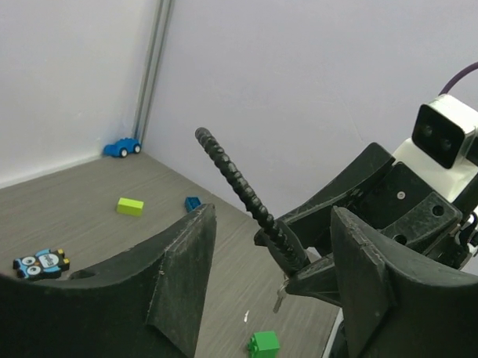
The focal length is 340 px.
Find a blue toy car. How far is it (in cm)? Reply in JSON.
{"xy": [127, 146], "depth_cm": 94.3}
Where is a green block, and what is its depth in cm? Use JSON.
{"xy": [129, 207], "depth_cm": 73.9}
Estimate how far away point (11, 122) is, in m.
0.667
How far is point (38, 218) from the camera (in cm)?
64.7
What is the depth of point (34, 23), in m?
0.621
